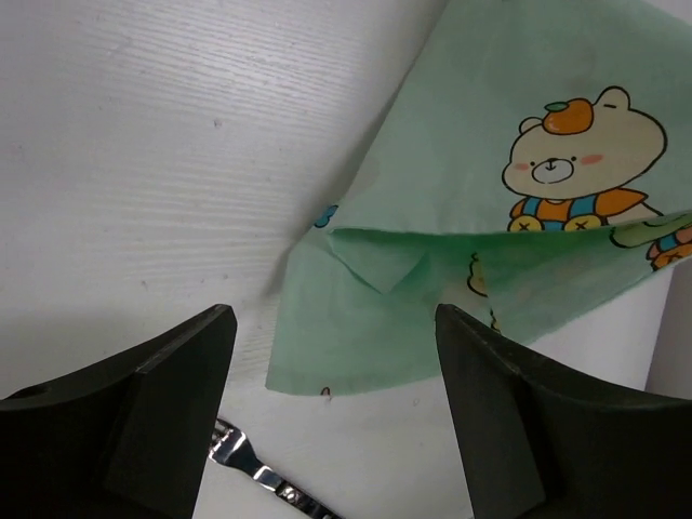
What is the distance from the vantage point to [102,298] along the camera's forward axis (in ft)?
0.686

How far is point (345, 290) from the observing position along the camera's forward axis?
274 millimetres

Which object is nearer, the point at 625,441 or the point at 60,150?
the point at 625,441

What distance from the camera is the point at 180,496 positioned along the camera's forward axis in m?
0.103

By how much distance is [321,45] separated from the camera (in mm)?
239

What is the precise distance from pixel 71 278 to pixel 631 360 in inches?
25.96

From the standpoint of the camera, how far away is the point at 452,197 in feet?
0.866

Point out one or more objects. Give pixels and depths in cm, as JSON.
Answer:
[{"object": "placemat", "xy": [486, 216], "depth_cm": 25.7}]

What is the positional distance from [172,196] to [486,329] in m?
0.171

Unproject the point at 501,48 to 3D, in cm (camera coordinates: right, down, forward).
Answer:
(9.5, -13.5, 26.1)

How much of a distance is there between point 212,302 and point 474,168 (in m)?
0.177

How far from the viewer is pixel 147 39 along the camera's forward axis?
0.194 metres

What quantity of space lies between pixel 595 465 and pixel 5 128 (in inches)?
9.03

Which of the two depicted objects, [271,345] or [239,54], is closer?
[239,54]

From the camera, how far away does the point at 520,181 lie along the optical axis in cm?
25.5

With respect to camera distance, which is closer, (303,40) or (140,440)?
(140,440)

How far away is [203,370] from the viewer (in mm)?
120

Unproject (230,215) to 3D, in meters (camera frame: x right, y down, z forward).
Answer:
(-0.065, -0.028, 0.233)
